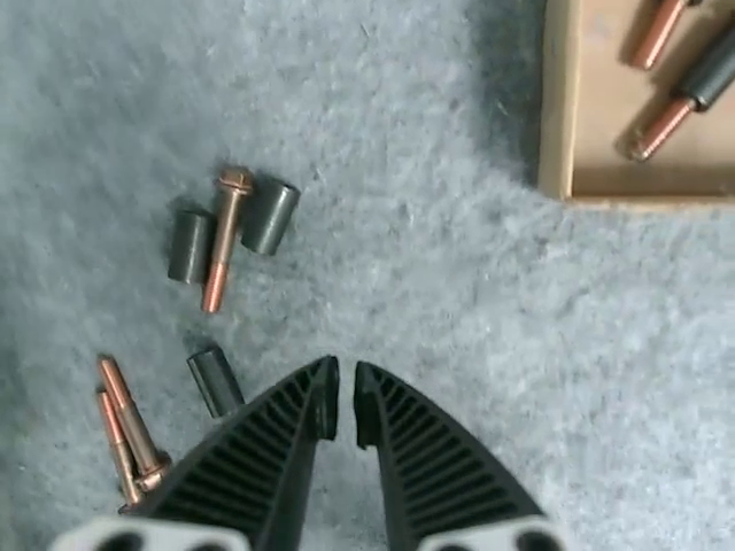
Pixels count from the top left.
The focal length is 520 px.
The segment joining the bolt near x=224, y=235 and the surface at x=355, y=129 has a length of 0.08 m.
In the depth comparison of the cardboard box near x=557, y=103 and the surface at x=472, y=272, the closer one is the cardboard box near x=557, y=103.
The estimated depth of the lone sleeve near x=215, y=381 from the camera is 0.27 m.
